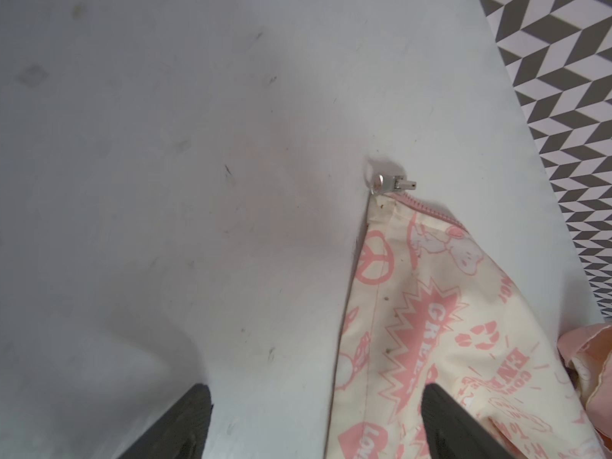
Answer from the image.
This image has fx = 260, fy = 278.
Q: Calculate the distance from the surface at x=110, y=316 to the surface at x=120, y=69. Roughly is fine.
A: approx 8 centimeters
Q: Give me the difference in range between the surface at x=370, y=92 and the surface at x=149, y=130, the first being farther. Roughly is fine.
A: That's about 7 centimeters.
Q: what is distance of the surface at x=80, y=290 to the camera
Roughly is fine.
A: It's 8 centimeters away.
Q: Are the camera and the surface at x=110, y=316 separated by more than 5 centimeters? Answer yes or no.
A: Yes
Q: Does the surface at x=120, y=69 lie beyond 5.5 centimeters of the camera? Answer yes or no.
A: Yes
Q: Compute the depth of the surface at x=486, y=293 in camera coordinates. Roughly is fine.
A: 16 centimeters from the camera.
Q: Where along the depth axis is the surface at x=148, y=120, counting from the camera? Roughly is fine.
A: Depth: 9 centimeters.
